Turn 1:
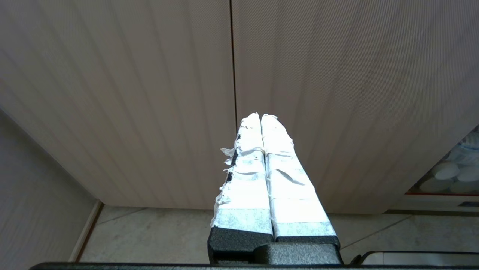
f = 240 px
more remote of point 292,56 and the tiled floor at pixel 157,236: The tiled floor at pixel 157,236.
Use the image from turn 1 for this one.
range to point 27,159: 542 mm.
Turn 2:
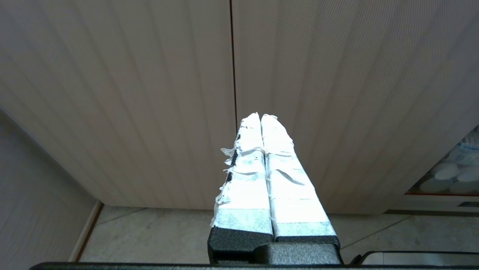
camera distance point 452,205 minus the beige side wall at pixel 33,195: 129 mm.
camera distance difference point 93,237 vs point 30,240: 181 mm.
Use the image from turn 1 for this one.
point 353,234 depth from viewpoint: 724 mm.
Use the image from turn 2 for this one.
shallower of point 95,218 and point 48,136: Point 48,136.
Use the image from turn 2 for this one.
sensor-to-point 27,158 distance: 542 mm.
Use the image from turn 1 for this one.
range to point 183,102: 400 mm.
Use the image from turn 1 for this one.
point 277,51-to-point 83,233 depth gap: 396 mm.
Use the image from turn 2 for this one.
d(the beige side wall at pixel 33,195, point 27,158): 89 mm.
